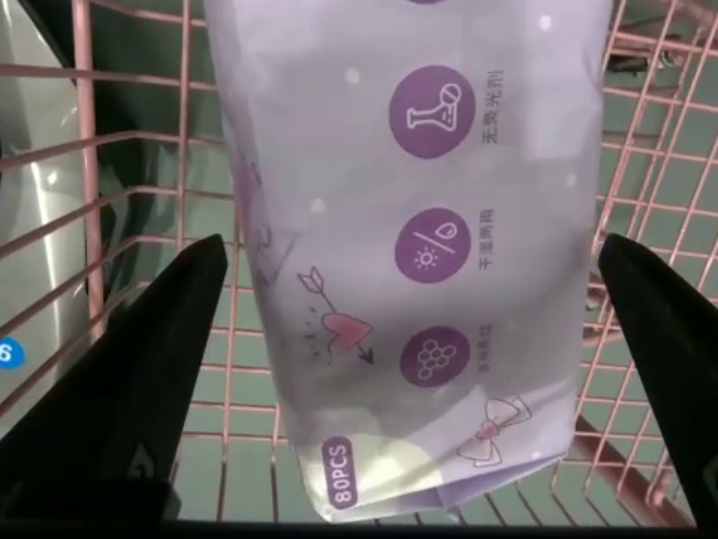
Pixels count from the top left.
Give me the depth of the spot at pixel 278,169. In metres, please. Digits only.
0.108
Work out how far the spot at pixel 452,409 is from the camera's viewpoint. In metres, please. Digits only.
0.138
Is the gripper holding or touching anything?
The black gripper fingers are on either side of a soft plastic pack, but it isn't clear whether they are touching it.
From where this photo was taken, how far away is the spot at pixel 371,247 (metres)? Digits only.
0.117
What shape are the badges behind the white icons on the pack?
The badges behind the icons are round.
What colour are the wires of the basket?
Pink
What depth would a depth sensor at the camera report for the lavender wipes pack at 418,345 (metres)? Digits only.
0.128
